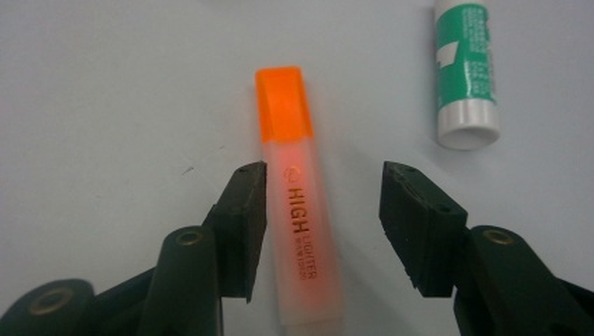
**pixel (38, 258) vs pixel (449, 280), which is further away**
pixel (38, 258)

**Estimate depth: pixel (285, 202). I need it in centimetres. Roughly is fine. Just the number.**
13

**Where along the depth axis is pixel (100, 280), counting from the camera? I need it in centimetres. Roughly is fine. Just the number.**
12

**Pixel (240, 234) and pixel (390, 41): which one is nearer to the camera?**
pixel (240, 234)

